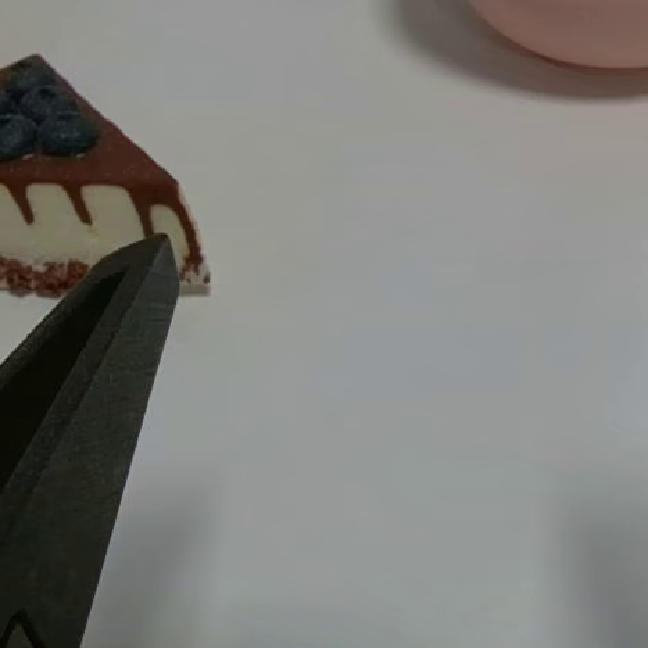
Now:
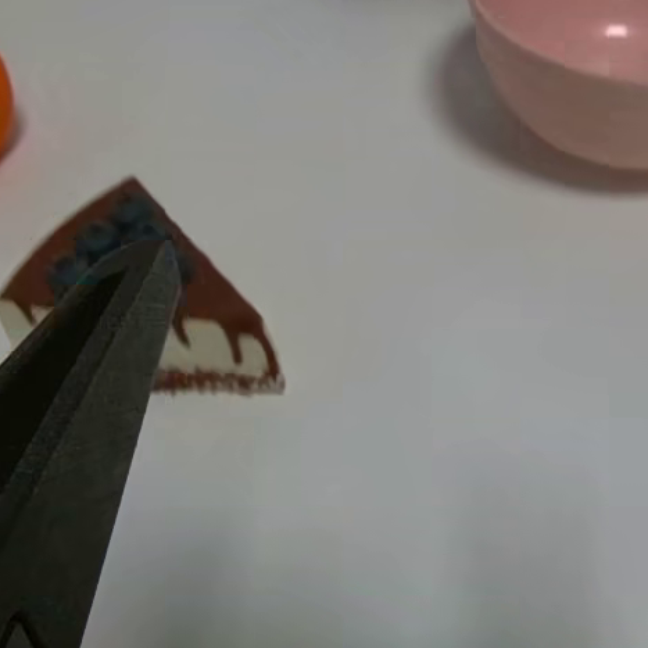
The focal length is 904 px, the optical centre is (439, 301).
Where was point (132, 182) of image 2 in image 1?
[34, 57]
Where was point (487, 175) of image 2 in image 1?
[452, 86]
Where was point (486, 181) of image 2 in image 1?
[450, 92]
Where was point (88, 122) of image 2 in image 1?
[4, 49]
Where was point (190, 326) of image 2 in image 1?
[90, 197]
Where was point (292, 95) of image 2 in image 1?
[234, 21]
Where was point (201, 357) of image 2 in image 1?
[108, 242]
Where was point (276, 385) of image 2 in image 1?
[200, 280]
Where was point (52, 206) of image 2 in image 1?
out of view
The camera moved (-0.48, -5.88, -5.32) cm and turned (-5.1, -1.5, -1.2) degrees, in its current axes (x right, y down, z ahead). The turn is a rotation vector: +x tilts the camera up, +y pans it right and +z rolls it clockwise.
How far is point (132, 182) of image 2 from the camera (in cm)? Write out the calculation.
In image 1: (34, 57)
Lens distortion: small
Without the rotation = (34, 57) rotated by (5.1, 1.5, 1.2) degrees = (57, -37)
Shift in y = -37 - 182 = -219 px
Pixels from centre = -37 - 301 = -338 px
Depth = (focal length * move down - pixels from centre * move ahead) / shift = (904 * (-5.88) - (-338) * (-5.32)) / (-219) = (-5315.52 - 1798.16) / (-219) = -7113.68 / (-219) = 32.5 cm
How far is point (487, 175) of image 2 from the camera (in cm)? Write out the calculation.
In image 1: (452, 86)
Lens distortion: small
Without the rotation = (452, 86) rotated by (5.1, 1.5, 1.2) degrees = (482, -1)
Shift in y = -1 - 175 = -176 px
Pixels from centre = -1 - 301 = -302 px
Depth = (focal length * move down - pixels from centre * move ahead) / shift = (904 * (-5.88) - (-302) * (-5.32)) / (-176) = (-5315.52 - 1606.64) / (-176) = -6922.16 / (-176) = 39.3 cm
